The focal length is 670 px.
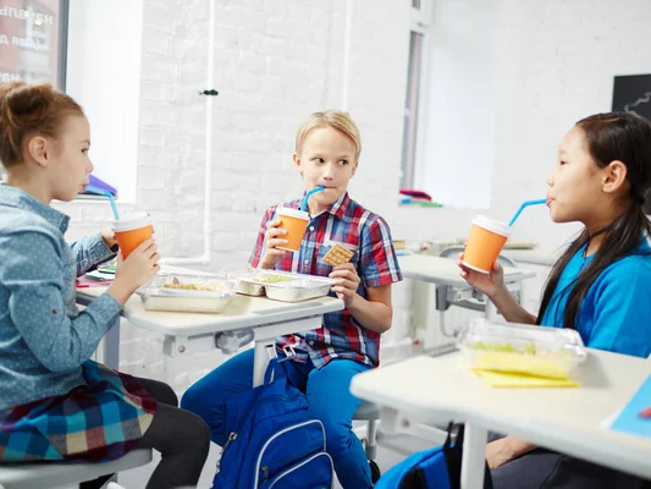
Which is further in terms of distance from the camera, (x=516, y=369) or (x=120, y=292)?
(x=120, y=292)

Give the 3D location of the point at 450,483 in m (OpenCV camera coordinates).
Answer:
(0.21, 0.40, 1.11)

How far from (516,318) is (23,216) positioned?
3.87 feet

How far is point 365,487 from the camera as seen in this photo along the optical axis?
5.80ft

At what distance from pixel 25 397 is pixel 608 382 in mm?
1090

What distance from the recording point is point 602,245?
1.48 metres

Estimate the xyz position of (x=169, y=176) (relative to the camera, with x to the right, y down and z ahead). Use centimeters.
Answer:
(-69, -30, 295)

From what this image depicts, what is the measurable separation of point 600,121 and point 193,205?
1957 mm

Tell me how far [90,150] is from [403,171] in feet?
8.09

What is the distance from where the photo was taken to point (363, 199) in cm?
381

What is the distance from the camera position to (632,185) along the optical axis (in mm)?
1514

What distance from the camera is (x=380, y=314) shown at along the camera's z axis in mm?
1934

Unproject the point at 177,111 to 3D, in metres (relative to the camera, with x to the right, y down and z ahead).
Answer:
(-0.65, -0.58, 2.94)

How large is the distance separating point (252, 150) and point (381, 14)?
1215mm

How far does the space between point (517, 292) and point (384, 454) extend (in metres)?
1.31

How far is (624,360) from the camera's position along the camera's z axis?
1197 millimetres

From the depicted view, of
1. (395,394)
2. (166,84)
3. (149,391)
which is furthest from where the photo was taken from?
(166,84)

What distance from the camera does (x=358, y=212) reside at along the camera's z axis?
2034 millimetres

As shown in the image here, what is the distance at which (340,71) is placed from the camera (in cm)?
360

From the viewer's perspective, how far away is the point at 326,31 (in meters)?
3.51

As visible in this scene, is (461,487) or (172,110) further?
(172,110)

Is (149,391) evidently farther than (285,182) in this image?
No

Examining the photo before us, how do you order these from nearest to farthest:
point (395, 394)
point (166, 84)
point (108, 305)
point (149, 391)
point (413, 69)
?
point (395, 394) → point (108, 305) → point (149, 391) → point (166, 84) → point (413, 69)
